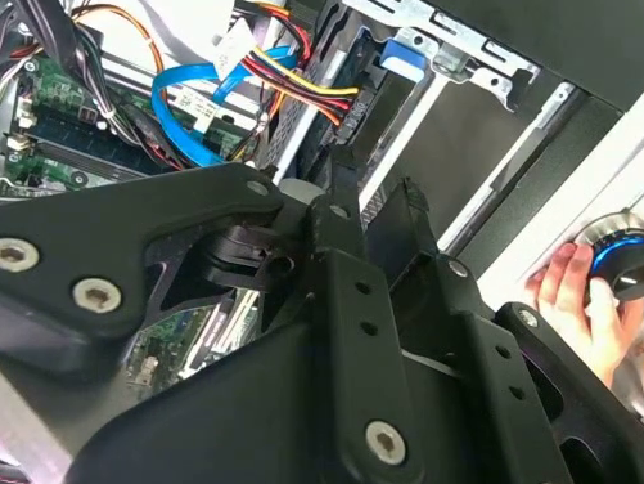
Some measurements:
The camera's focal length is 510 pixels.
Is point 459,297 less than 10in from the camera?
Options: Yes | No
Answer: Yes
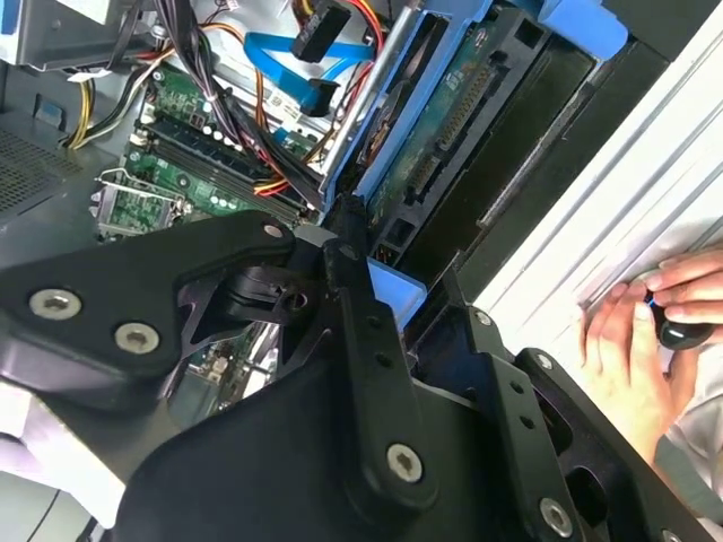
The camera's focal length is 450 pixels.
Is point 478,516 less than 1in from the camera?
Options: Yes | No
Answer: No
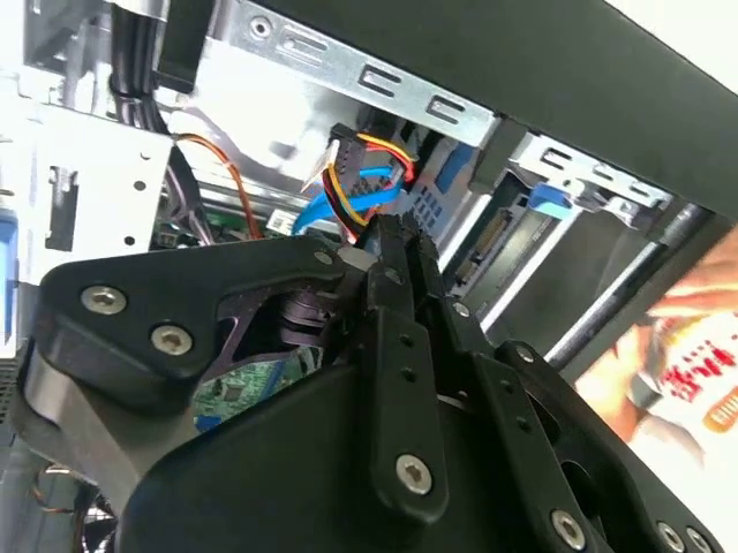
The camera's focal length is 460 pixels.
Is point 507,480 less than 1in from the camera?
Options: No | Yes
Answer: No
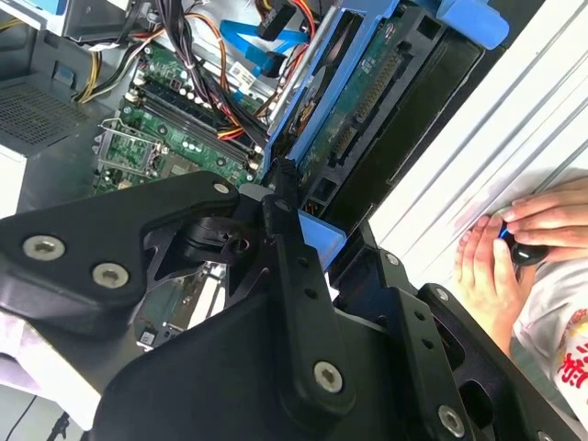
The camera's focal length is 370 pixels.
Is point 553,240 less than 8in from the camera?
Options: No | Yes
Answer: No
